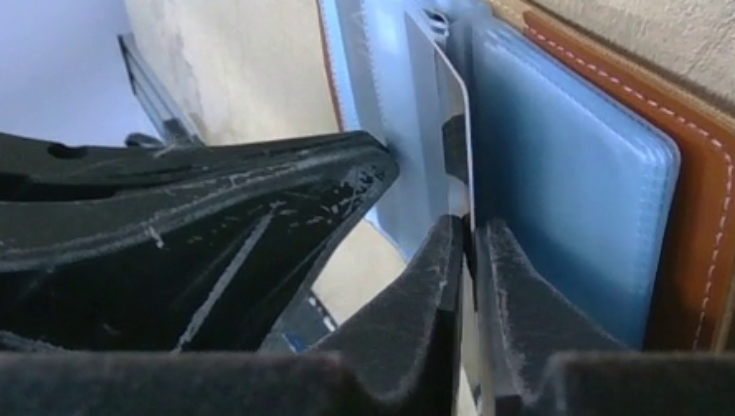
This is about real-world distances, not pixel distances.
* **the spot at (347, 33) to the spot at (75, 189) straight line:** 0.078m
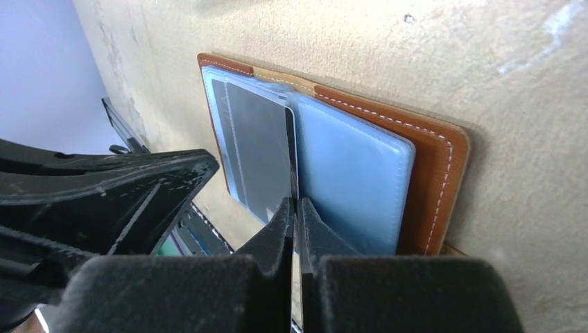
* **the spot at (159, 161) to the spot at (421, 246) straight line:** 0.146m
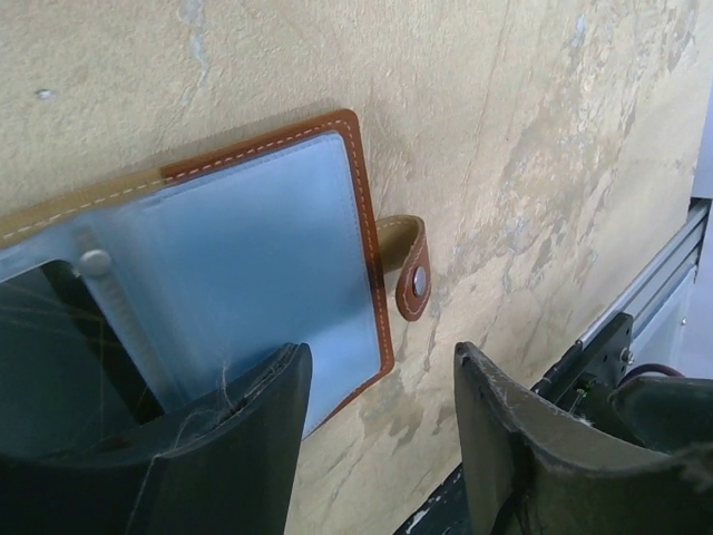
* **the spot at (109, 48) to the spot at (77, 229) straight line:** 0.039m
